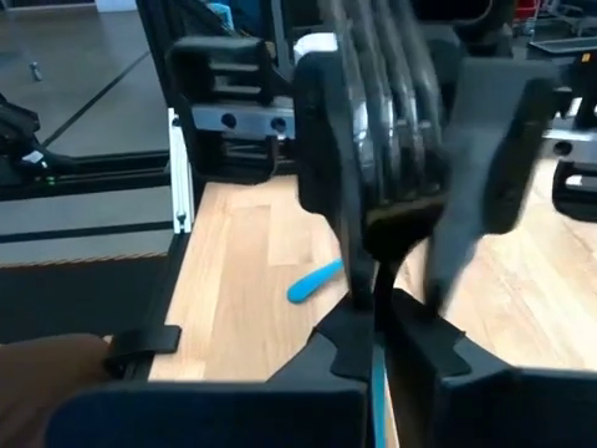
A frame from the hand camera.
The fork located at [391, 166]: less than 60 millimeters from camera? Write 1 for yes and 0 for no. 0
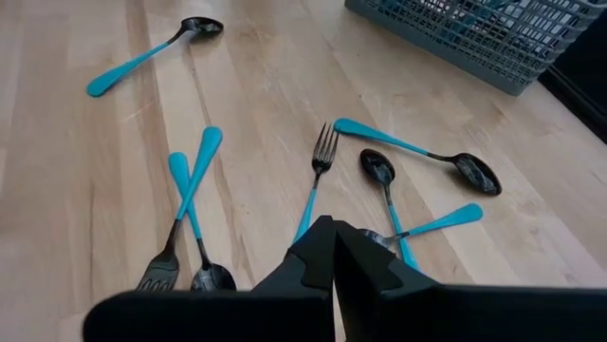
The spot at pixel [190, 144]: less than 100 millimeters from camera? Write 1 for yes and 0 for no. 0
